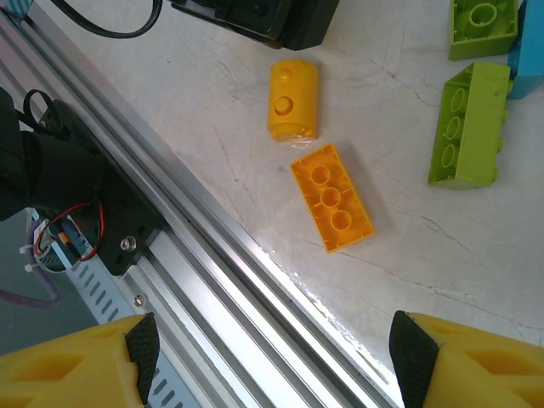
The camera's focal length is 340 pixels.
narrower than 20 millimeters, the long green brick located at column 473, row 116? Answer yes or no.
Answer:
No.
Quick question, how long is the long green brick located at column 473, row 116, in mm?
Answer:
About 67 millimeters.
Depth estimate for the long green brick located at column 473, row 116, please. [mm]
Answer:
About 174 millimeters.
